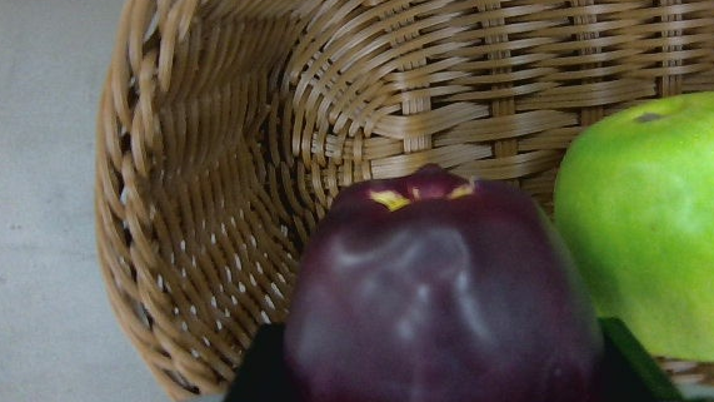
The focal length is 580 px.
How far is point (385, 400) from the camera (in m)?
0.127
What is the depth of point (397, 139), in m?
0.219
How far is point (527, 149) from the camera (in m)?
0.224
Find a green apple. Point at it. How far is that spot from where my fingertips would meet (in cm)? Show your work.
Where the fingertips would meet: pixel (436, 341), depth ≈ 16.0 cm
Green apple: pixel (673, 188), depth ≈ 17.0 cm
Forward = object depth − fingertip depth = 17.0 − 16.0 = 1.0 cm
Right of the fingertips ≈ 7.0 cm
Down from the fingertips ≈ -4.1 cm
Distance = √(forward² + right² + down²) = √(1.0² + 7.0² + (-4.1)²) = 8.2 cm
